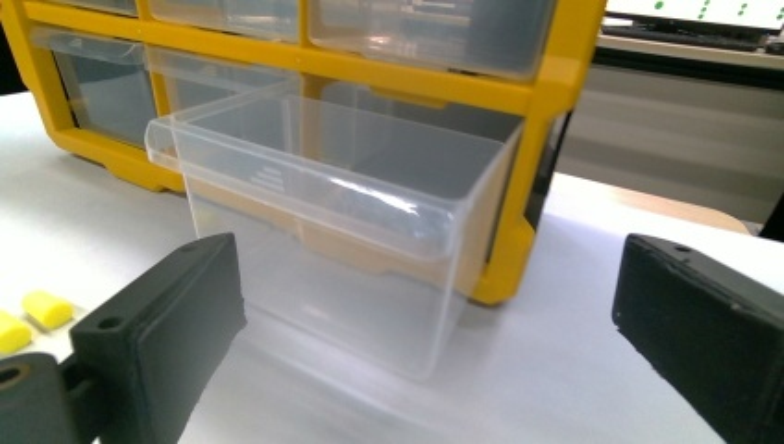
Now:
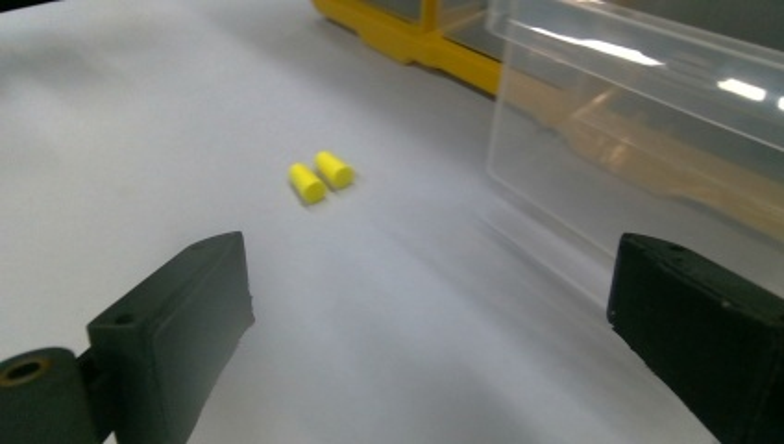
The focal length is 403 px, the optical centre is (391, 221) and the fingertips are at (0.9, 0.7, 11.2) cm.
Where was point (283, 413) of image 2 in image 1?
out of view
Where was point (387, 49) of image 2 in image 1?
[136, 179]
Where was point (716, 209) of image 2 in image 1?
[415, 277]
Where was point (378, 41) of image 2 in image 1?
[126, 173]
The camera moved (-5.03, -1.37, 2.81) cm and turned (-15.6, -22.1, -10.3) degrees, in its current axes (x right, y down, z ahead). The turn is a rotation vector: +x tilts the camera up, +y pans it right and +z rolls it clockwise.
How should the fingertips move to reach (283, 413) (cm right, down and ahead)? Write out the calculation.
In image 1: out of view, so can't triangulate
Depth ≈ 13.5 cm
Right of the camera = (x - centre x) * depth / focal length = (283 - 391) * 13.5 / 403 = -3.6 cm
Down from the camera = (y - centre y) * depth / focal length = (413 - 221) * 13.5 / 403 = 6.4 cm
From the fingertips = (right, down, depth) - fingertips = (-3.6, 6.4, 13.5) - (0.9, 0.7, 11.2) = (-4.5, 5.7, 2.3) cm
Between the fingers? no
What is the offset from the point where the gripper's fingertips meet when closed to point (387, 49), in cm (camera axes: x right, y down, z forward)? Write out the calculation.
In image 1: (136, 179)
Lens distortion: small
Corrected for the turn = (136, 179) rotated by (15.6, 22.1, 10.3) degrees = (327, 46)
Disparity in x = 327 - 387 = -60 px
Pixels from centre = 327 - 391 = -64 px
Depth = (focal length * move right - pixels from centre * move ahead) / disparity = (403 * (-5.03) - (-64) * 2.81) / (-60) = (-2027.09 - (-179.84)) / (-60) = -1847.25 / (-60) = 30.8 cm
Right of the camera = (x - centre x) * depth / focal length = (387 - 391) * 30.8 / 403 = -0.3 cm
Down from the camera = (y - centre y) * depth / focal length = (49 - 221) * 30.8 / 403 = -13.1 cm
From the fingertips = (right, down, depth) - fingertips = (-0.3, -13.1, 30.8) - (0.9, 0.7, 11.2) = (-1.2, -13.8, 19.6) cm
Between the fingers? no
